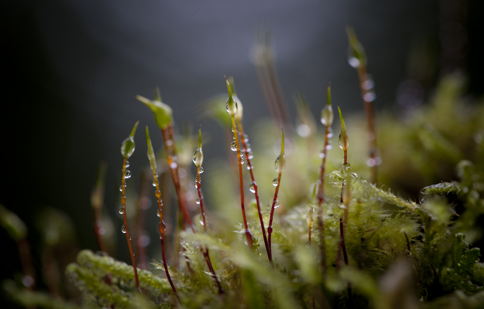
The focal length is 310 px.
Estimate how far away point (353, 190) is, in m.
0.024
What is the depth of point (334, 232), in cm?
2.4
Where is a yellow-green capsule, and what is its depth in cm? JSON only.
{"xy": [343, 134], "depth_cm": 2.4}
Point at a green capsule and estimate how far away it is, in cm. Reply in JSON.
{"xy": [281, 156], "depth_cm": 2.4}
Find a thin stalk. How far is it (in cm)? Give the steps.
Position in the image: (322, 198)
Opposite edges: (323, 272), (327, 126)
Apparent size = √((327 - 323)² + (272 - 126)²) = 146 px
Real size ≈ 1.1 cm
Distance from the camera = focal length × real size / apparent size = 310 × 1.1 / 146 = 2.3 cm
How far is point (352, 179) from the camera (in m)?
0.023
